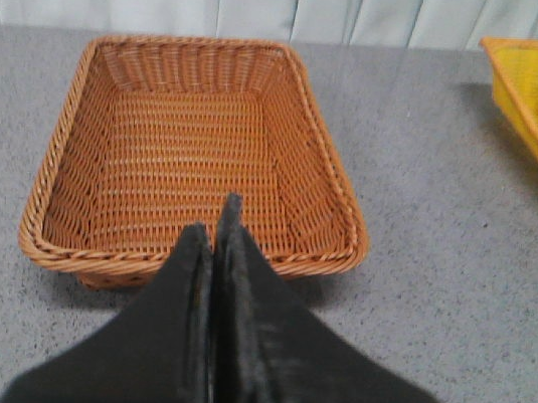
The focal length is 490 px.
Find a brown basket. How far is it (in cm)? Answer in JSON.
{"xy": [173, 124], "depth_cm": 54.2}
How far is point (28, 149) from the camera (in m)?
0.507
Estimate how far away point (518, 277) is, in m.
0.423
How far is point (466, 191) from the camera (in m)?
0.508
